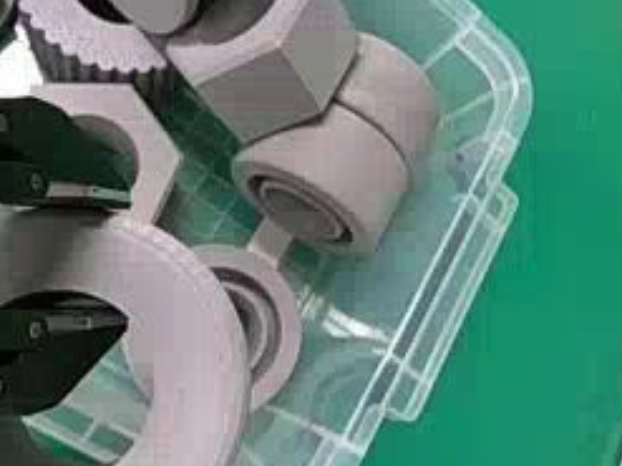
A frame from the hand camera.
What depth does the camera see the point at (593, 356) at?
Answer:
46.2 centimeters
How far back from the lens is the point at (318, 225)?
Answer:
34.0 centimeters
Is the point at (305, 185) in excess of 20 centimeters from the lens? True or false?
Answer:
true
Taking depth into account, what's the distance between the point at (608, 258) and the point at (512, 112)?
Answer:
26.9 centimeters
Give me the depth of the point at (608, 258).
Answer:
48.5 centimeters
